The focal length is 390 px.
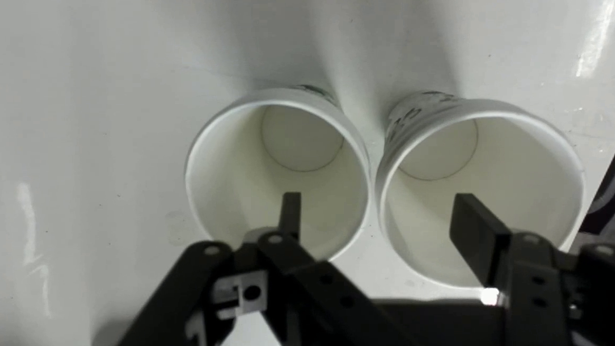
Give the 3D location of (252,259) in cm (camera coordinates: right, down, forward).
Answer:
(-1.7, 2.7, 11.8)

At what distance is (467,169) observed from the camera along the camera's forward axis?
0.965ft

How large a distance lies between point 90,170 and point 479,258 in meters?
0.327

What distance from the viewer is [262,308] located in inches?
4.69

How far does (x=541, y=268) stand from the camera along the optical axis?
0.099 meters

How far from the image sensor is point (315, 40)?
0.943 ft

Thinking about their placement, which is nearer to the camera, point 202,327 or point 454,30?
point 202,327

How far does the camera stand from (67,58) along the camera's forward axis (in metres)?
0.312

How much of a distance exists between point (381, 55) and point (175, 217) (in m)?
0.225

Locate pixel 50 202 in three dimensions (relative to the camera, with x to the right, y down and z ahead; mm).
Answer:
(-239, 27, 359)

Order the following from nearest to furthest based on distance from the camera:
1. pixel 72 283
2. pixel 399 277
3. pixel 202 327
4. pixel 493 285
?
pixel 202 327, pixel 493 285, pixel 399 277, pixel 72 283

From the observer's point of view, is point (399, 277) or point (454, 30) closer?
point (454, 30)

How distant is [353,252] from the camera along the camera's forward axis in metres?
0.345

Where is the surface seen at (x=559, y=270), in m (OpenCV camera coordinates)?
(0.071, 0.027, 0.109)

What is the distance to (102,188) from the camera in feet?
1.142

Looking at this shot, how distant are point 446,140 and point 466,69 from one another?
0.053m

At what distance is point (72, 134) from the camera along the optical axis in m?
0.333

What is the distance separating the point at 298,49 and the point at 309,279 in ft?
0.754

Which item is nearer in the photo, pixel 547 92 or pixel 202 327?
pixel 202 327

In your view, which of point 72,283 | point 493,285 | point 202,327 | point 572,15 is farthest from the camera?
point 72,283

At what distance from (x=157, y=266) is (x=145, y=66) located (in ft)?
0.612

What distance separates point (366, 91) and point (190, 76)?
0.138 meters

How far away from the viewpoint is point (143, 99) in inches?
12.45
